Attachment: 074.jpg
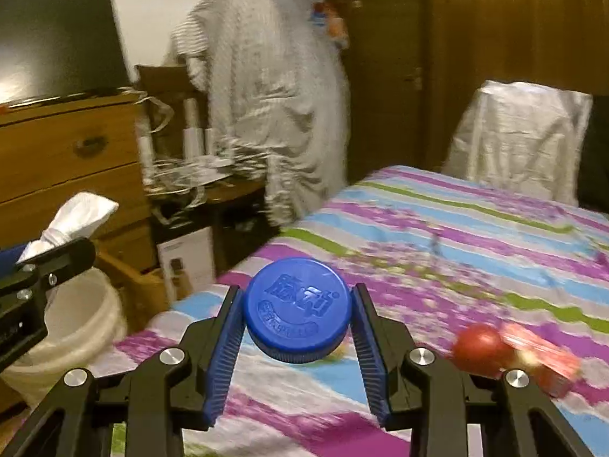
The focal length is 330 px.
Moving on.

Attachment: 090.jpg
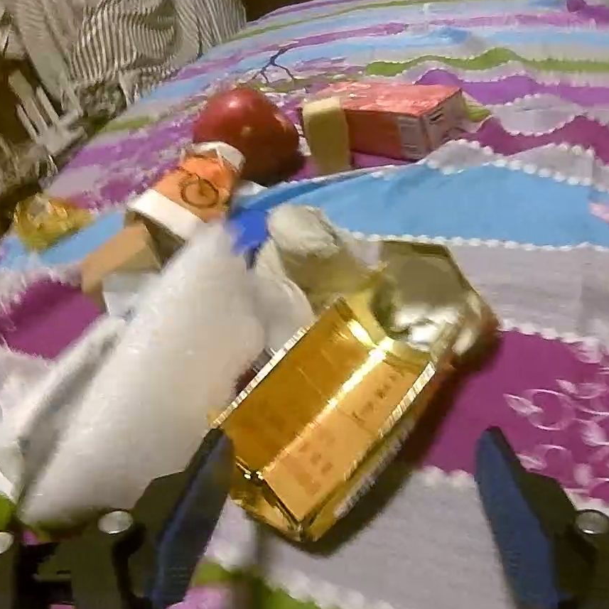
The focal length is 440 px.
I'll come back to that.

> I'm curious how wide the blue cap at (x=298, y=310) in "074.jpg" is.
About 0.036 m, judging by the image.
